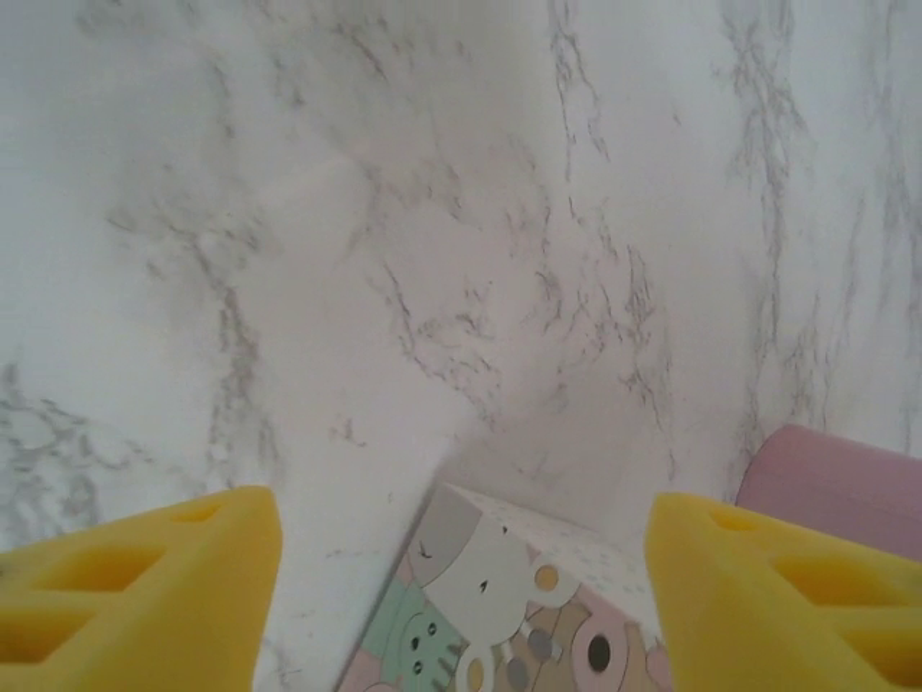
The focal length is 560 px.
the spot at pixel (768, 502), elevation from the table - 1.8cm
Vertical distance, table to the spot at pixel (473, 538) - 3.4cm
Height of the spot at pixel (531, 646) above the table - 7.2cm
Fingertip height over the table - 10.6cm
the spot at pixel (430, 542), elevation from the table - 1.5cm
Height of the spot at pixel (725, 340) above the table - 0.0cm
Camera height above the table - 18.0cm
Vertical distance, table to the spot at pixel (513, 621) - 6.3cm
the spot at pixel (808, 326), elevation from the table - 0.0cm
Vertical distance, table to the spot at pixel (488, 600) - 5.0cm
